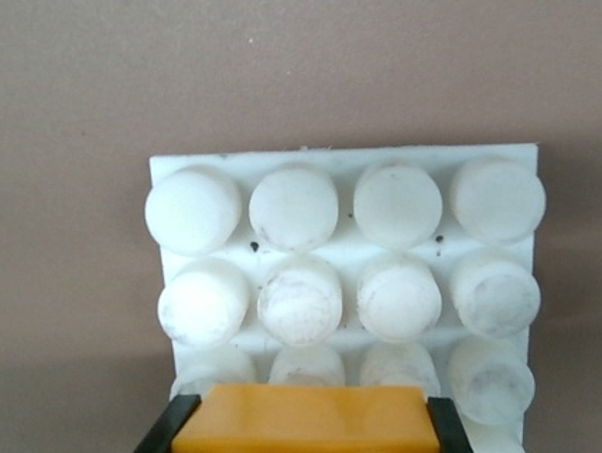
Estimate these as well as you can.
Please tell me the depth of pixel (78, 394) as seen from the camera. About 0.215 metres
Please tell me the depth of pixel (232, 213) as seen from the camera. About 0.174 metres
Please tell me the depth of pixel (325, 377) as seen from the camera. About 0.180 metres
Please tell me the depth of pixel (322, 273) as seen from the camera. About 0.178 metres
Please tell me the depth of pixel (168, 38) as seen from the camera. About 0.178 metres
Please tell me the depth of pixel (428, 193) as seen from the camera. About 0.167 metres
